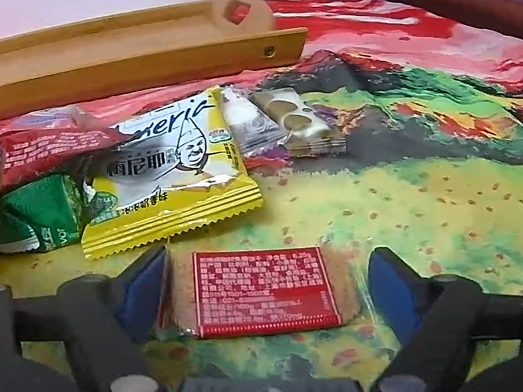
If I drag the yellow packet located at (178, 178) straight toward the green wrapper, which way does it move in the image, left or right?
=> left
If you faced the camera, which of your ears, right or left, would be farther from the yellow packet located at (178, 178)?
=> left
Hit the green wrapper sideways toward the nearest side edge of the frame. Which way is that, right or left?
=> left
